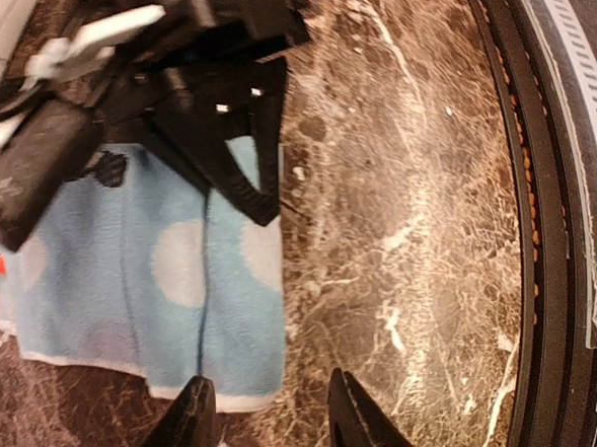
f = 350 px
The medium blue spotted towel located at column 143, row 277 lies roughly 10 cm from the fingertips.
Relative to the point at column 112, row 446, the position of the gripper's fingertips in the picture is higher.
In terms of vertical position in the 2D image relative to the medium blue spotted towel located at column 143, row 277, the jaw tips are further down.
